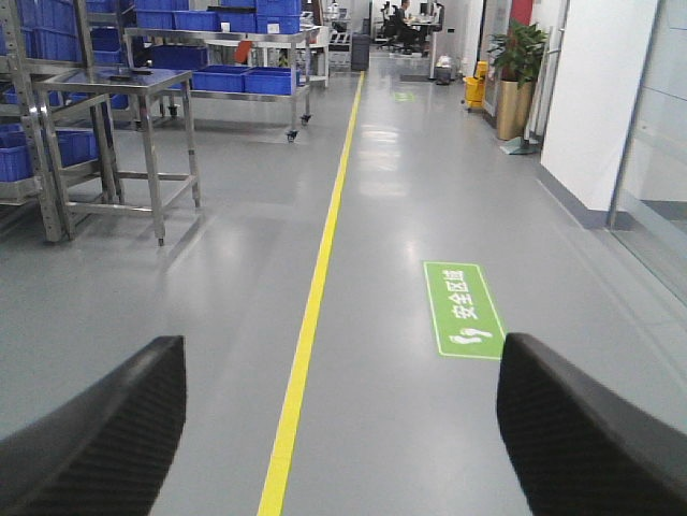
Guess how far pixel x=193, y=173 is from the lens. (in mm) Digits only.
3104
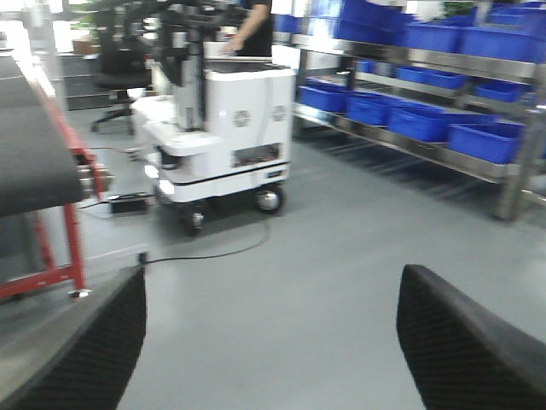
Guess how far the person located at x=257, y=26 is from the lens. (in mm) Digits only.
2533
